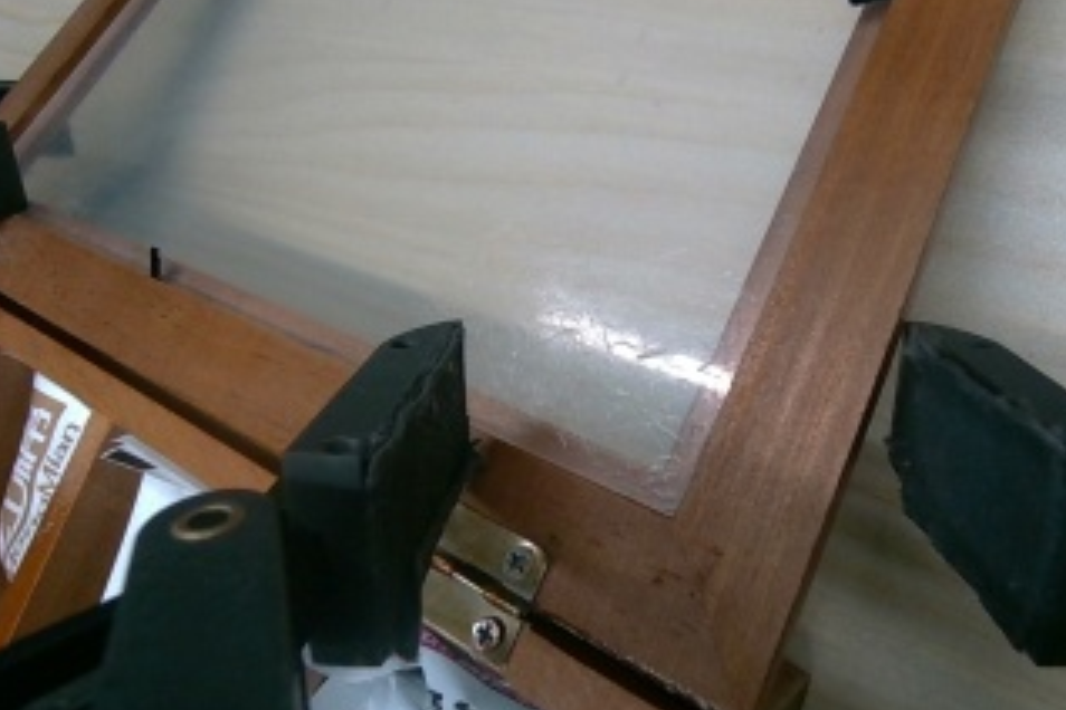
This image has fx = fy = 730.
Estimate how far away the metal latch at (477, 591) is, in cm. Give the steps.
Real span ≈ 1.6 cm
Edge pixels: (453, 640), (509, 529)
Apparent span = √((509 - 453)² + (640 - 529)²) = 124 px
Distance = focal length · real span / apparent span = 730 · 1.6 / 124 = 9.4 cm
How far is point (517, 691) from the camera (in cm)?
9.0
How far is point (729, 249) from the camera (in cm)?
15.1
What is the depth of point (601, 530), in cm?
9.5
